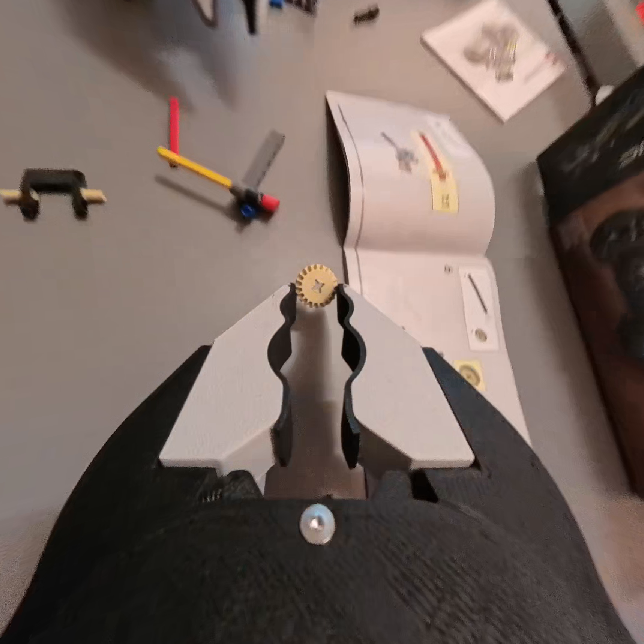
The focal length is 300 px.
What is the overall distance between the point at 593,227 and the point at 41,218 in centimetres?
32.8

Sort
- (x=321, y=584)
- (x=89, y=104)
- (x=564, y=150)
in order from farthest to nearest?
(x=564, y=150) > (x=89, y=104) > (x=321, y=584)

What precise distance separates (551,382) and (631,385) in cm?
4.2

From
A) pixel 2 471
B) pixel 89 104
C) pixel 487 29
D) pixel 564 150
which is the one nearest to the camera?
pixel 2 471

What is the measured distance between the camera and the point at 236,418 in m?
0.072

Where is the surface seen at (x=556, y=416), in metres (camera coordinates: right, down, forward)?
(0.146, 0.059, 0.194)

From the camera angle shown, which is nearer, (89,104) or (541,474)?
(541,474)

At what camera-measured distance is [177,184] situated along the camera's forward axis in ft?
0.543

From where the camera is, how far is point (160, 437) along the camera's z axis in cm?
6.7

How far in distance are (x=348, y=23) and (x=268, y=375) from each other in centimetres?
30.6

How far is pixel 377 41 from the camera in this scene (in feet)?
0.804

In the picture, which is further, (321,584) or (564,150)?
(564,150)

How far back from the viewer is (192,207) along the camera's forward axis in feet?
0.540

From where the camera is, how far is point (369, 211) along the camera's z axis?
176mm

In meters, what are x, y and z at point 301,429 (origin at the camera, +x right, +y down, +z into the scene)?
(-0.011, 0.053, 0.151)

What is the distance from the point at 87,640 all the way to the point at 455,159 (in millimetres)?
254

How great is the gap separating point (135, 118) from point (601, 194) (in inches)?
11.74

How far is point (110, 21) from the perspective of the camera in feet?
0.591

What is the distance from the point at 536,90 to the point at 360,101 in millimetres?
192

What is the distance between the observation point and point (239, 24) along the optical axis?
20.8cm

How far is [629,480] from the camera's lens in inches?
7.74

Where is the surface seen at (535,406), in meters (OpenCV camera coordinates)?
(0.132, 0.052, 0.192)
